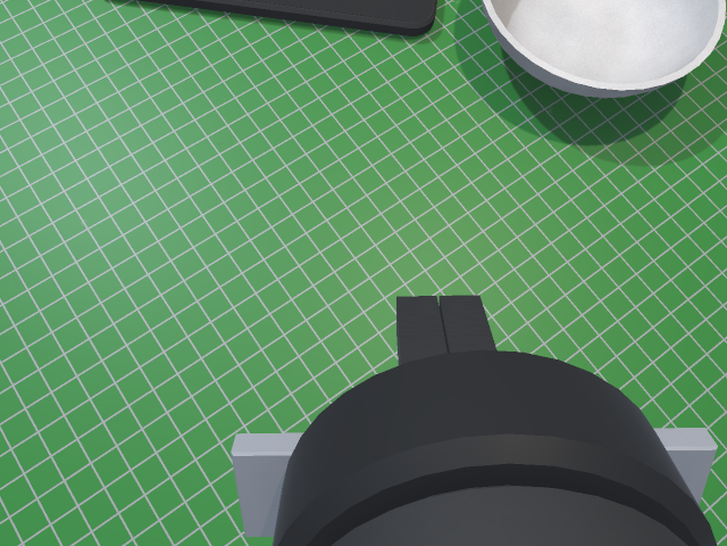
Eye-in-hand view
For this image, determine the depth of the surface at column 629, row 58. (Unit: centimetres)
The depth is 27.4 cm.
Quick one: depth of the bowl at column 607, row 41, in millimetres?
Maybe 277 mm.
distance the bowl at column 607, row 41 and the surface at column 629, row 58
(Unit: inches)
About 0.5 in.
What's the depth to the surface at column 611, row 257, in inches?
About 9.7 in from the camera.
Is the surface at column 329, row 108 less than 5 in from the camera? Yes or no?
no
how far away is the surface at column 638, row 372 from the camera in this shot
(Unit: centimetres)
It's 23.1 cm away.
